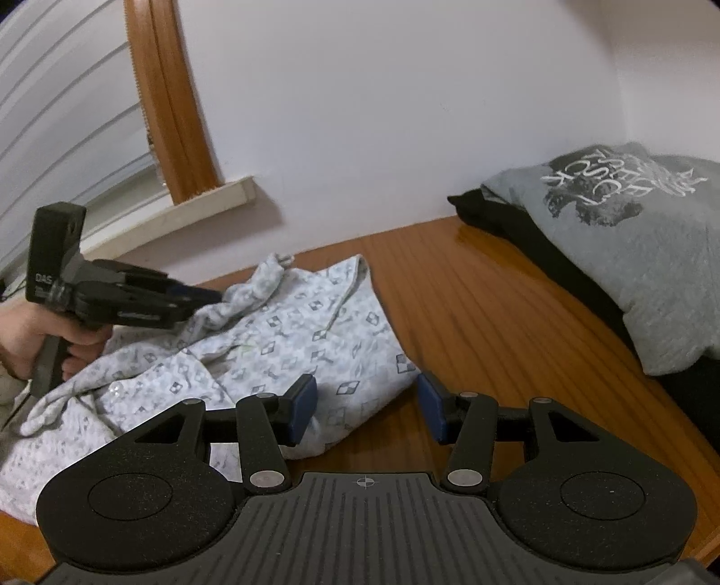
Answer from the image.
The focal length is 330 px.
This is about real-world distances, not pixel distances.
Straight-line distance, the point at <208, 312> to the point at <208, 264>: 18.0 cm.
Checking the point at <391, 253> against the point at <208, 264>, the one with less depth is the point at <391, 253>.
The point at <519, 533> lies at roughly 4.1 cm from the camera.
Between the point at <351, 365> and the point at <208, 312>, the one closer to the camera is the point at <351, 365>.
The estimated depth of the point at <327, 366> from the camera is 19.2 cm.
